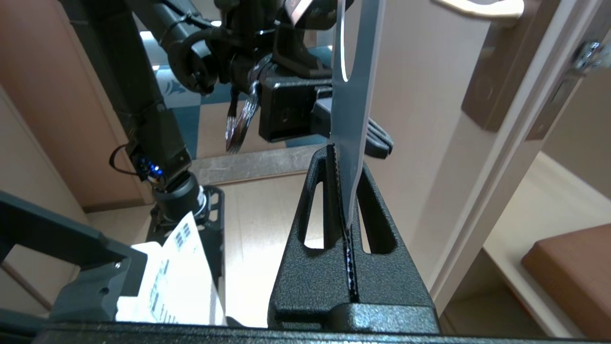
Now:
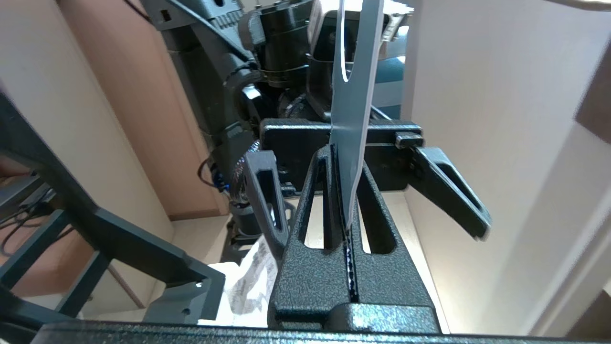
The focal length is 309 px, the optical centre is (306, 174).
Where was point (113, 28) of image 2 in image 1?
out of view
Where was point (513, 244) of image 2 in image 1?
[419, 217]
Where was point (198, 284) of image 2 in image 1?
[117, 264]
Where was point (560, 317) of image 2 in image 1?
[451, 274]
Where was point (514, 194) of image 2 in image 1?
[420, 174]
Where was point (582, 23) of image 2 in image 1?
[466, 28]
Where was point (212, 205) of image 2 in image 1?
[135, 194]
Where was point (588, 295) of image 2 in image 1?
[470, 253]
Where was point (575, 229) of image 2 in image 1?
[461, 200]
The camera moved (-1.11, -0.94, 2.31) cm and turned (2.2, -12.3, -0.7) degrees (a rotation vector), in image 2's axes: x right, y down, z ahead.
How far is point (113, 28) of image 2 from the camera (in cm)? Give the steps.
In image 1: out of view, so can't triangulate
Depth by eye: about 116.6 cm
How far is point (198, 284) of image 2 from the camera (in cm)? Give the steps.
In image 1: (117, 264)
Lens distortion: small
With the camera's turn undone = (117, 264) rotated by (-2.2, 12.3, 0.7) degrees = (196, 266)
Shift in y = 266 - 284 = -18 px
Pixels from centre = 266 - 174 = 92 px
Depth = (focal length * move down - pixels from centre * move ahead) / shift = (309 * (-0.94) - 92 * 2.31) / (-18) = (-290.46 - 212.52) / (-18) = -502.98 / (-18) = 27.9 cm
